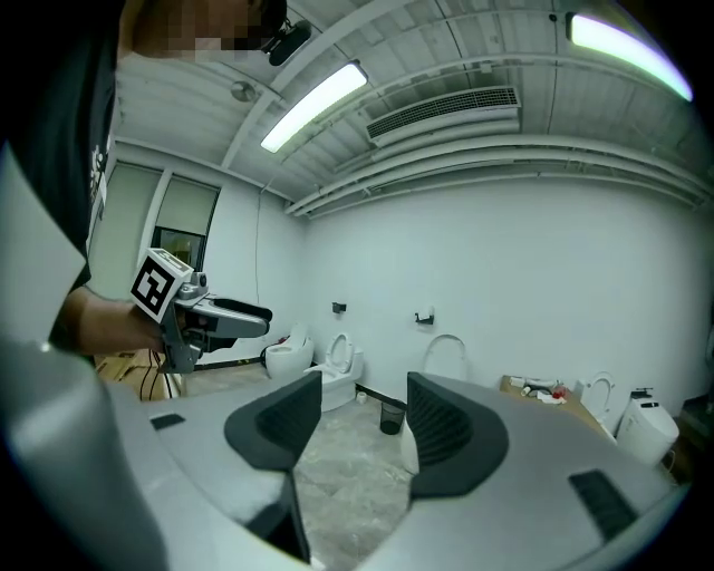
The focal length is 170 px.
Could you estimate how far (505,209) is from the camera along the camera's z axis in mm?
1214

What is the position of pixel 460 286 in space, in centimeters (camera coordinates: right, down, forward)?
(97.7, -3.9, 146.8)

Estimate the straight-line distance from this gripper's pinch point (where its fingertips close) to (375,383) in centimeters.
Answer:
213.3

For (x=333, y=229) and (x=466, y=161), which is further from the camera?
(x=333, y=229)

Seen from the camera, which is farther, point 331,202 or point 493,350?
point 331,202

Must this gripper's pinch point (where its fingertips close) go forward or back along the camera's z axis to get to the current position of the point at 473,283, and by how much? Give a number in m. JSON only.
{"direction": "forward", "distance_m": 1.288}

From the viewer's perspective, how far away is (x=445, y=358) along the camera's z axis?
4.271 ft

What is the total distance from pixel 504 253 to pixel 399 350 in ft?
4.72

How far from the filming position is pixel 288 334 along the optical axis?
2835mm

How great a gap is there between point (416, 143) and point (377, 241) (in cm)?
116.9

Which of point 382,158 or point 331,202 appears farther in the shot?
point 331,202

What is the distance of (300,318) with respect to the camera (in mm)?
2916

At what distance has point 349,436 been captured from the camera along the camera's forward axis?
4.047ft

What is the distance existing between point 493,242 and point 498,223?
0.20 m

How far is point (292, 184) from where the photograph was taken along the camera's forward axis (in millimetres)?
2360

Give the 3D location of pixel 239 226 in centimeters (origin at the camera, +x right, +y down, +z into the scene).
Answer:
(-178.2, -95.0, 213.4)

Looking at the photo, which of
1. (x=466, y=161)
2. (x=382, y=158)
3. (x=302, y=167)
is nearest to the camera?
(x=466, y=161)

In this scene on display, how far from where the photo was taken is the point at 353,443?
3.780 ft

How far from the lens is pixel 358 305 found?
2176mm

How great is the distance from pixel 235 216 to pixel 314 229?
4.317ft

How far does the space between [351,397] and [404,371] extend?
2.325ft

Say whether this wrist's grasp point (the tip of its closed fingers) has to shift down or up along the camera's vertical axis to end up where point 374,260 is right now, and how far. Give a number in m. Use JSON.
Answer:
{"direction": "up", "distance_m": 0.426}

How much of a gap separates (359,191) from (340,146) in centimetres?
68.7

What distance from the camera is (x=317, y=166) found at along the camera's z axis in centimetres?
200.9

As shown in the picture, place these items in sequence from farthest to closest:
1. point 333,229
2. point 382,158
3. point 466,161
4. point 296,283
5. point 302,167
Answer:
1. point 296,283
2. point 333,229
3. point 302,167
4. point 382,158
5. point 466,161

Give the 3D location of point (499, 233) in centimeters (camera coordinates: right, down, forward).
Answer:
(132.0, -53.0, 126.0)

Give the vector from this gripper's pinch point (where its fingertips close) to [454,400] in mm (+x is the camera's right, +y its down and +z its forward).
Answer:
(48, -6, -48)
